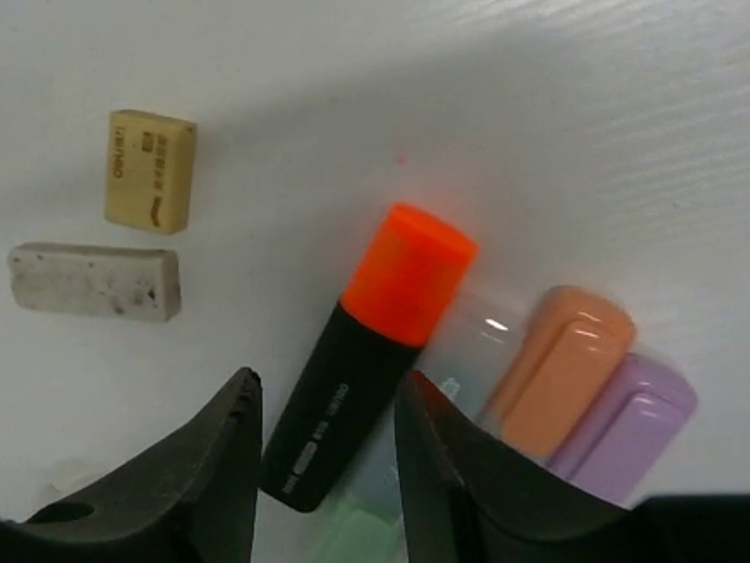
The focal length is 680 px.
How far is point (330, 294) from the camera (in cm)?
19.7
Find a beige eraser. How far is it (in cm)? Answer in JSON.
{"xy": [151, 146], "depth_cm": 18.3}
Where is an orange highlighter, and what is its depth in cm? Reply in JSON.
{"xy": [579, 335], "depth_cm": 17.2}
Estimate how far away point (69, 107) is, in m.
0.198
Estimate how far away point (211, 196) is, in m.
0.196
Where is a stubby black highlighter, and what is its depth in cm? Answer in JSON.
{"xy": [381, 325], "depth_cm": 17.9}
